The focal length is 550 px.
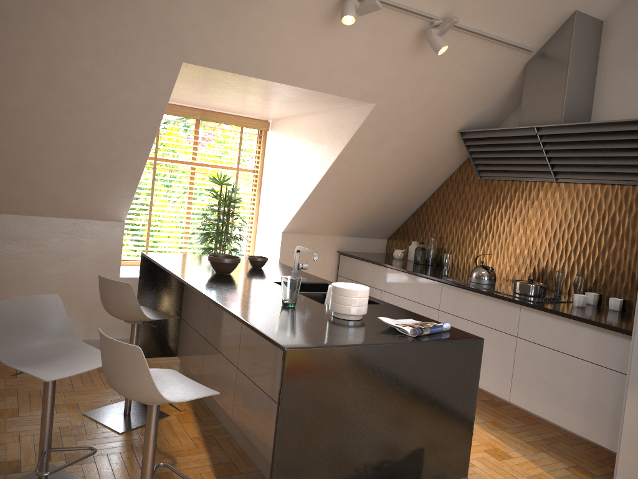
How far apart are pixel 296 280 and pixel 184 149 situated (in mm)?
3078

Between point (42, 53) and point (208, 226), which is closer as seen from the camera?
point (42, 53)

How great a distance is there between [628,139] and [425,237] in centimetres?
212

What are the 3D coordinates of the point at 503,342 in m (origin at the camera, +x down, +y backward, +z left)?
(0.86, -3.73, -1.25)

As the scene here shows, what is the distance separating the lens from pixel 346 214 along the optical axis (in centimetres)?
531

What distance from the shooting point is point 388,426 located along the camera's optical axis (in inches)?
88.4

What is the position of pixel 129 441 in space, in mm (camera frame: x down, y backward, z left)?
(1254, -3077, 1054)

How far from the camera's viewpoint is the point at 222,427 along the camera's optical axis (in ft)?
11.1

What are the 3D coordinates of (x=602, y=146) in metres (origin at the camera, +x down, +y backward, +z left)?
(-0.45, -3.60, -1.85)

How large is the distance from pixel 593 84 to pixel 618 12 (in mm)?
505

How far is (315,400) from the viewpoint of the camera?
2062 mm

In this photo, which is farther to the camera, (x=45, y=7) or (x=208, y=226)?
(x=208, y=226)

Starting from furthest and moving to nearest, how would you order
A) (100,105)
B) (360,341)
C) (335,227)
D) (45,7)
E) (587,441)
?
(335,227) → (587,441) → (100,105) → (45,7) → (360,341)

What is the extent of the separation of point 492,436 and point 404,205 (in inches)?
93.3

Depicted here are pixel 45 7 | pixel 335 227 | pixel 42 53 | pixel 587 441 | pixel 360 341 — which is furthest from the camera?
pixel 335 227

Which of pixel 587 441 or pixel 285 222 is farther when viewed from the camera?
pixel 285 222

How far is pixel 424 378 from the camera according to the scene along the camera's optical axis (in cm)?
232

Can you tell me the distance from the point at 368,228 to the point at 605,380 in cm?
288

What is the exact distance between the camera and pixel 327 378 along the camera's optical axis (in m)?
2.08

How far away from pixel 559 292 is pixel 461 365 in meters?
1.88

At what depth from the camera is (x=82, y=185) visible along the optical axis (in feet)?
13.4

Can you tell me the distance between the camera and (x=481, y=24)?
145 inches

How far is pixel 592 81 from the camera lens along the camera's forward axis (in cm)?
393
